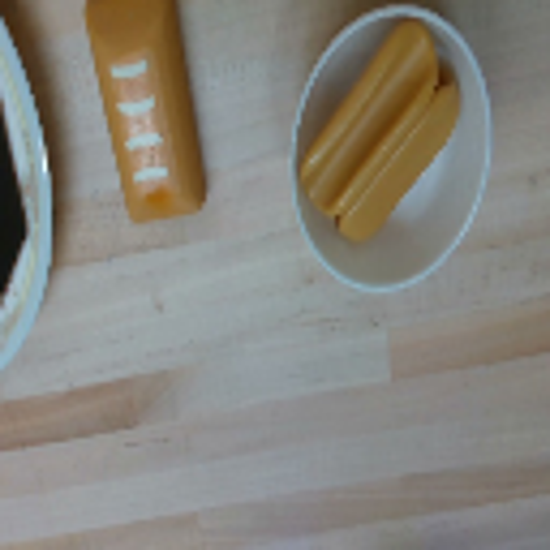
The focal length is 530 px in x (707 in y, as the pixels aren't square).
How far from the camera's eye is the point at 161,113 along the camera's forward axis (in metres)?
0.29

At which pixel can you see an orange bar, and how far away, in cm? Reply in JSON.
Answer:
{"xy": [143, 113], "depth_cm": 28.6}

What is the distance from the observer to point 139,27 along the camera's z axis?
0.28 metres

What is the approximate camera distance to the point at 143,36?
0.28 metres

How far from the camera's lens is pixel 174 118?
29.0 cm

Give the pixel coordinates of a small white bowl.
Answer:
[393,143]
